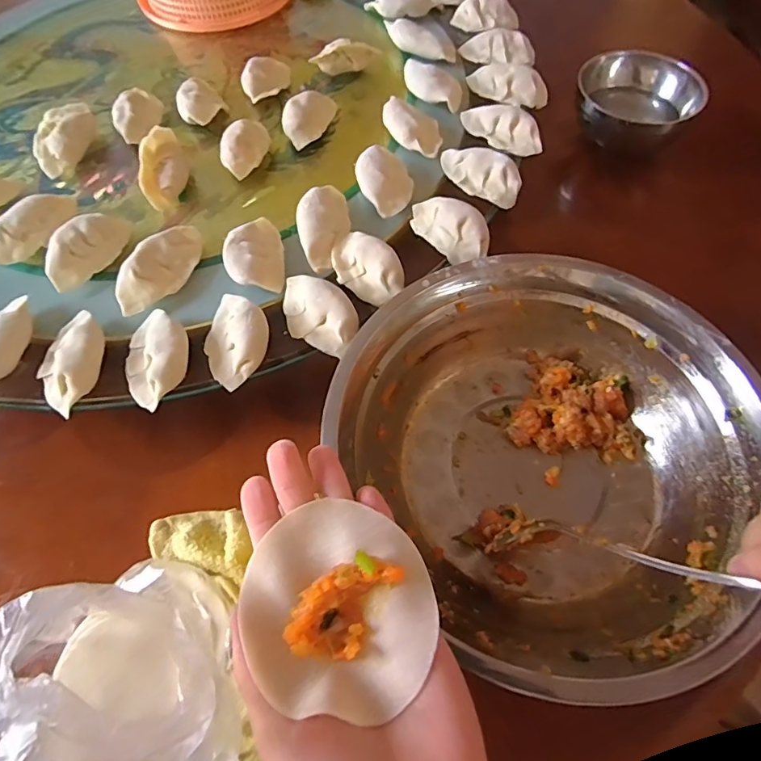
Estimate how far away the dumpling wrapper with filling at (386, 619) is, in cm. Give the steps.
Edge pixels: (339, 498), (339, 719)
Real size ≈ 8.7 cm
Size in the image = 719 - 498 = 221 px
Focal length ≈ 480 px
Depth = focal length * real size / size in the image = 480 * 8.7 / 221 = 18.9 cm
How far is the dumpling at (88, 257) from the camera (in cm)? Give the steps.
Edge pixels: (47, 277), (128, 221)
Real size ≈ 7.2 cm
Size in the image = sqrt((128 - 47)^2 + (277 - 221)^2) = 98 px
Depth = focal length * real size / size in the image = 480 * 7.2 / 98 = 35.3 cm
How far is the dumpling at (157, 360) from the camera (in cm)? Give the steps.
Edge pixels: (155, 309), (155, 410)
Real size ≈ 6.4 cm
Size in the image = 410 - 309 = 101 px
Depth = focal length * real size / size in the image = 480 * 6.4 / 101 = 30.4 cm
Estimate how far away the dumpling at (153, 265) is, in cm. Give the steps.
Edge pixels: (115, 292), (202, 242)
Real size ≈ 7.1 cm
Size in the image = sqrt((202 - 115)^2 + (292 - 242)^2) = 100 px
Depth = focal length * real size / size in the image = 480 * 7.1 / 100 = 34.1 cm
